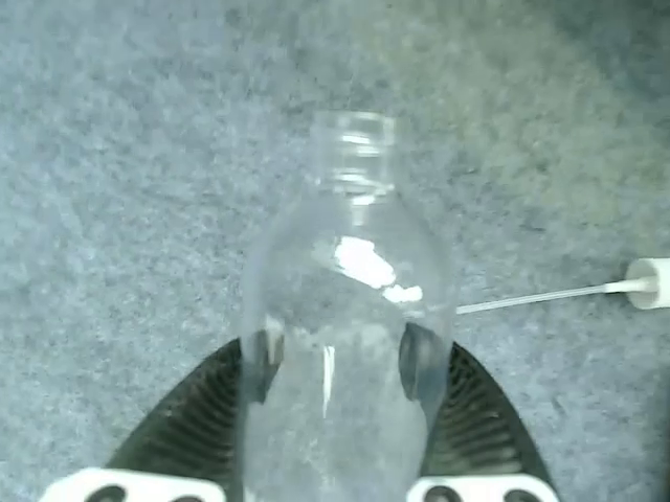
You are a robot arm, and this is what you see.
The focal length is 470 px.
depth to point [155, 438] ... 8.3 cm
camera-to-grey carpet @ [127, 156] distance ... 21.9 cm
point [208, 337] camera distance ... 22.6 cm
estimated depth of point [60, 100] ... 21.7 cm
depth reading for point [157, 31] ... 21.5 cm
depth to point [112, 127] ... 21.8 cm
